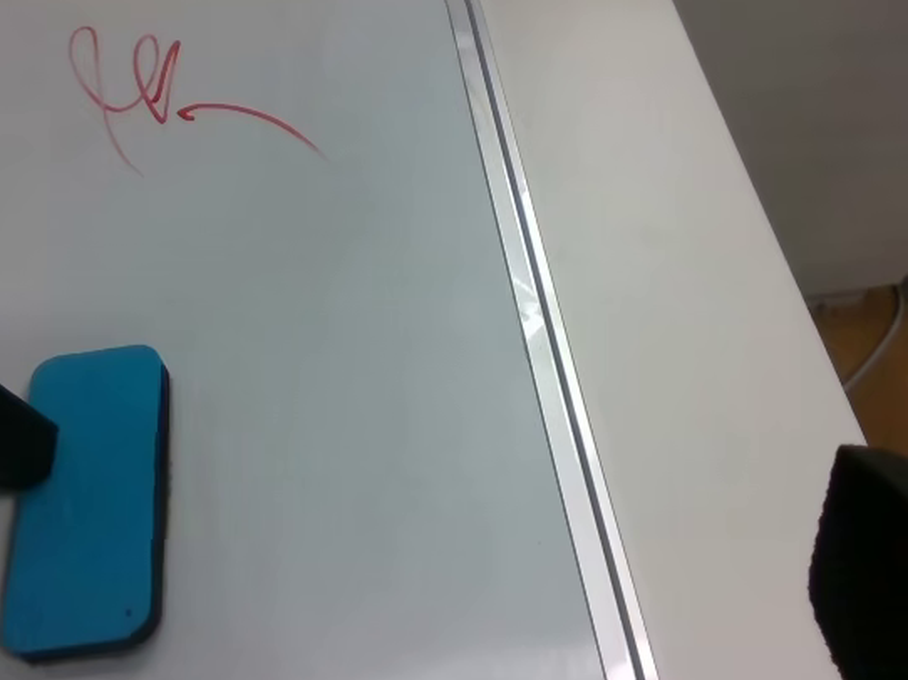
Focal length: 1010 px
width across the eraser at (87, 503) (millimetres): 56
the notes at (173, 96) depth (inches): 20.9
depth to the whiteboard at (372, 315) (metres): 0.452
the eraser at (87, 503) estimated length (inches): 4.9
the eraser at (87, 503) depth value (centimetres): 38.7
